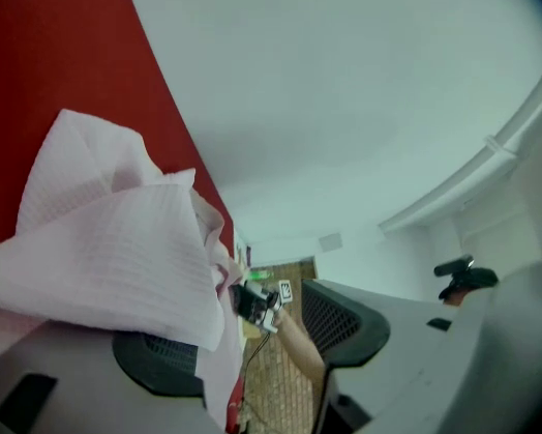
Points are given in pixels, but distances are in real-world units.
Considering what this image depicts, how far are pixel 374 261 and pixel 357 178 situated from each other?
55.33 inches

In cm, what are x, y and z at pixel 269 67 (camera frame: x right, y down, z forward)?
(0.4, -23.9, 19.1)

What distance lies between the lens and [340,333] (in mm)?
57

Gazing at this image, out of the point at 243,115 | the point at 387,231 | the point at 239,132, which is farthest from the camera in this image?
the point at 387,231

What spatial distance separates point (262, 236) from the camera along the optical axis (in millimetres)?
1186

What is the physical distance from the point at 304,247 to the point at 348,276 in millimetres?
545

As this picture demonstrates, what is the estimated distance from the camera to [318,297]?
0.244ft

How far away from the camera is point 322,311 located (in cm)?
7.2

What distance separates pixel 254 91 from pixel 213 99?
76 millimetres

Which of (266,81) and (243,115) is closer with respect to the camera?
(266,81)

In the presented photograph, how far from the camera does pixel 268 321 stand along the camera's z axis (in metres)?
0.408

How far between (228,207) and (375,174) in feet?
2.023

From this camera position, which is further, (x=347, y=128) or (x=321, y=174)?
(x=321, y=174)

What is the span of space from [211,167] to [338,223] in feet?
3.310

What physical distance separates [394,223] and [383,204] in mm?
605

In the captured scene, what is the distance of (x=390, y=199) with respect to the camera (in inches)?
32.86

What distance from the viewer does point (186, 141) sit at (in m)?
0.269

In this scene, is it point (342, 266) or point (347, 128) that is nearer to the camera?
point (347, 128)

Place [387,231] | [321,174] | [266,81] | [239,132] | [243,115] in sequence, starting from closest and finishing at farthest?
1. [266,81]
2. [243,115]
3. [239,132]
4. [321,174]
5. [387,231]

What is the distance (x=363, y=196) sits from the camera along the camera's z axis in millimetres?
730

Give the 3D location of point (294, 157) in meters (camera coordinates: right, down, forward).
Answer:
(0.067, -0.164, 0.419)

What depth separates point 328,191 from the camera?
633 mm

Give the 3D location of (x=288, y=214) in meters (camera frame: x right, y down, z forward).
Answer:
(0.091, -0.011, 0.833)
